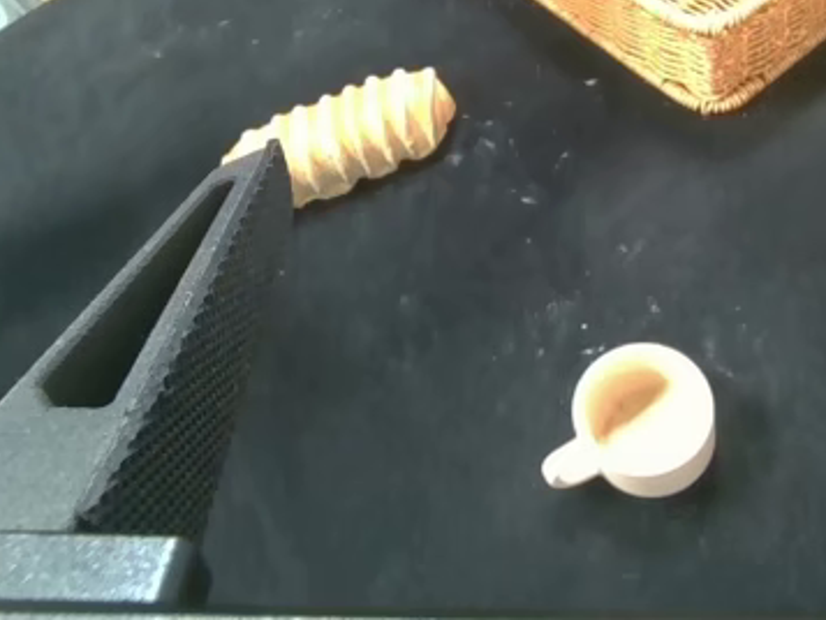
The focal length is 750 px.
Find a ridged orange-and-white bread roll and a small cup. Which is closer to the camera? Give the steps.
Ridged orange-and-white bread roll: at (375, 126), depth ≈ 44.3 cm
Small cup: at (658, 438), depth ≈ 29.4 cm
Compare the depths: 29.4 < 44.3
Closer to the camera: small cup
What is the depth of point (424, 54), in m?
0.520
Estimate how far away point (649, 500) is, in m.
0.315
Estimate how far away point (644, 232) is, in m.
0.391
